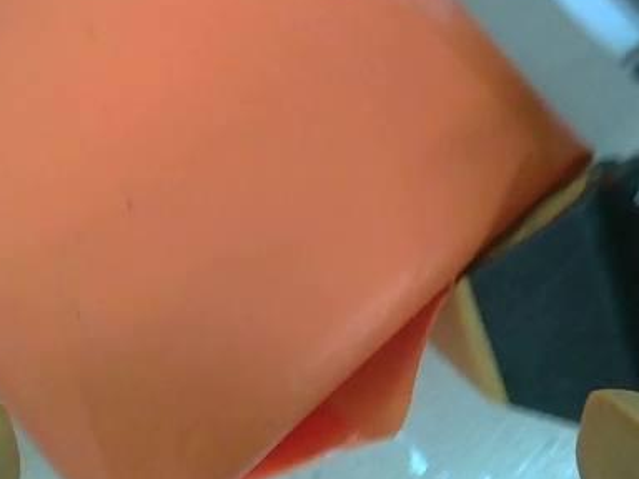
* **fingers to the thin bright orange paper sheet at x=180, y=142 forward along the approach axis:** 74 mm
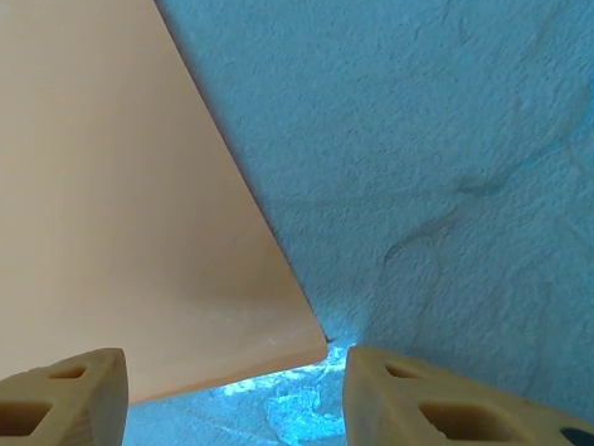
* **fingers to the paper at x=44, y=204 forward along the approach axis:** 38 mm
